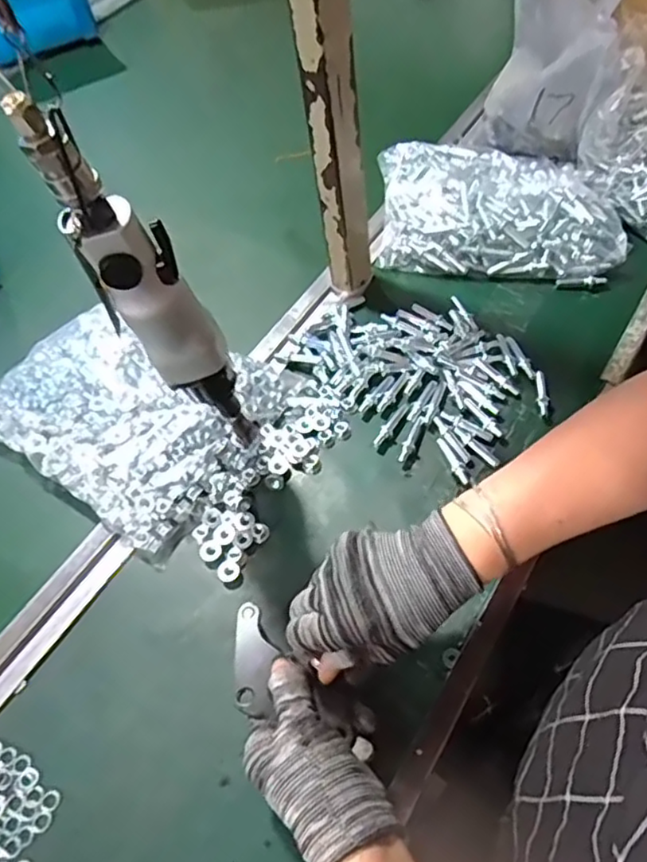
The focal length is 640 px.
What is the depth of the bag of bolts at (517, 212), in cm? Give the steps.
Edge pixels: (384, 206), (623, 224)
Actual span parallel to the image plane ≈ 25.9 cm
Span in the image = √((623 - 384)² + (224 - 206)²) = 240 px
Depth = focal length · actual span / span in the image = 640 · 25.9 / 240 = 69.1 cm
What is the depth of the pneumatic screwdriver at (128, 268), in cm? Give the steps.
Edge pixels: (52, 106), (245, 445)
Actual span parallel to the image plane ≈ 25.4 cm
Span in the image = √((245 - 52)² + (445 - 106)²) = 390 px
Depth = focal length · actual span / span in the image = 640 · 25.4 / 390 = 41.7 cm
